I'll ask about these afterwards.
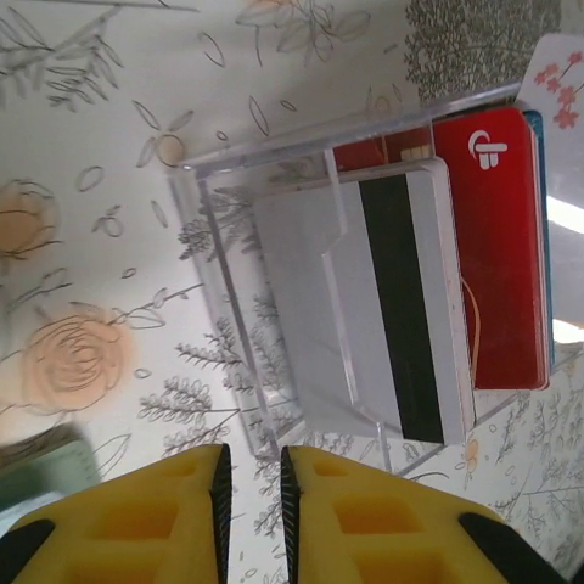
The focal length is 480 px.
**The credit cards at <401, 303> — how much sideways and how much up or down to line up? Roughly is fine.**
43 mm right and 9 mm up, roughly.

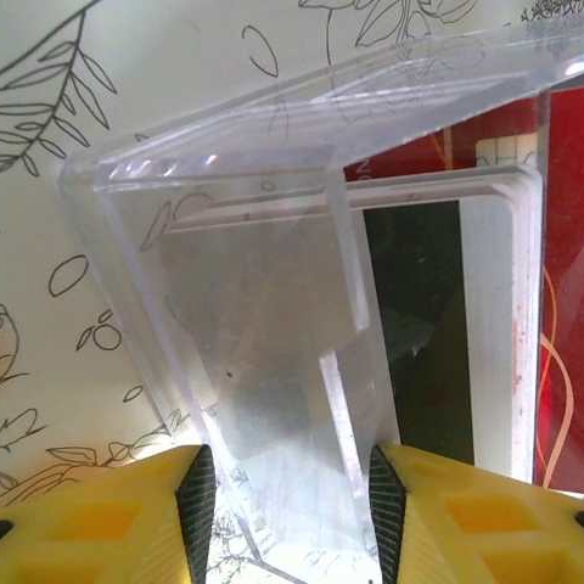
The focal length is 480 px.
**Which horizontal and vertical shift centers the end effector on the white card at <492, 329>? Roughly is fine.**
Needs 30 mm right and 35 mm up to point at the white card at <492, 329>.

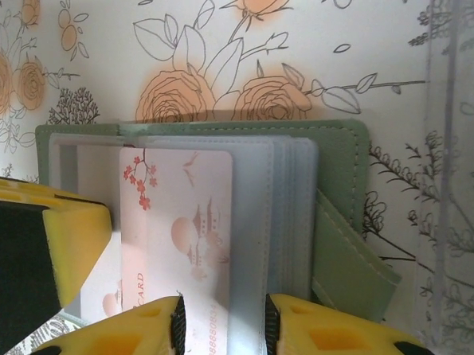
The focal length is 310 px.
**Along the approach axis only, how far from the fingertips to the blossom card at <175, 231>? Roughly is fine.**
That'd be 23 mm.

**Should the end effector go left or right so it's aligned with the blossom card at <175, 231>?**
Left!

